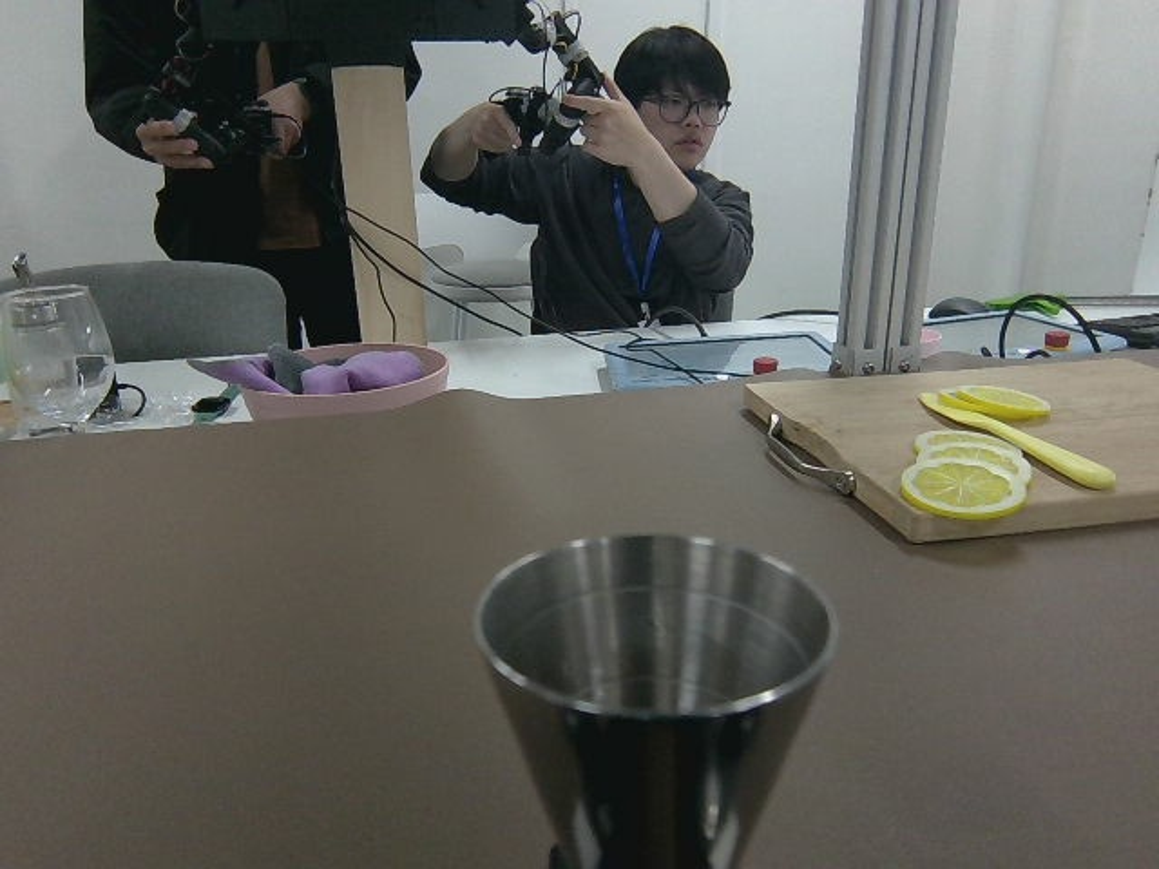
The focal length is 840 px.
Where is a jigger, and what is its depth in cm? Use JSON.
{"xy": [658, 661], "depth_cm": 18.9}
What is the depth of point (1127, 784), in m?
0.264
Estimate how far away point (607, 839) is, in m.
0.148
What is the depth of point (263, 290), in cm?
127.1
